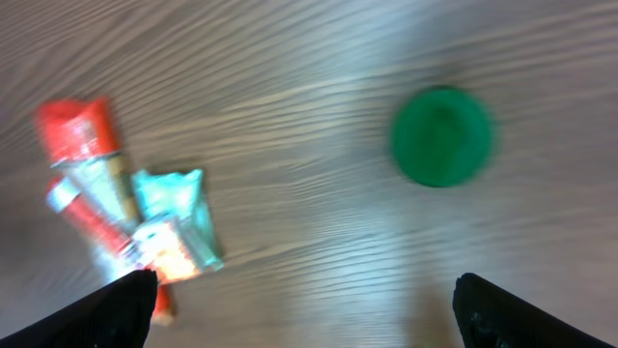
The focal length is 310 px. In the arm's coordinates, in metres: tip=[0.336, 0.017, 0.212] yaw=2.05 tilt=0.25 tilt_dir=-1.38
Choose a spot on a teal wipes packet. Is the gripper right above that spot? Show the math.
Teal wipes packet: at (168, 192)
Spot straight below the gripper: (364, 131)
Offset right in the picture ≈ -0.204 m
Offset up in the picture ≈ -0.076 m
Picture right, in the arm's axes = (cos(yaw), sin(yaw)) = (cos(2.05), sin(2.05)) = (-0.461, 0.887)
Picture up, in the arm's axes = (-sin(yaw), cos(yaw)) = (-0.887, -0.461)
Move = offset right * picture right + offset up * picture up = -0.204 * (-0.461, 0.887) + (-0.076) * (-0.887, -0.461) = (0.161, -0.146) m
New position = tip + move = (0.336, 0.017) + (0.161, -0.146) = (0.497, -0.129) m
Length of the move = sqrt(0.161^2 + (-0.146)^2) = 0.217 m
Lined up (within 0.02 m)? 0.217 >= 0.02, so no
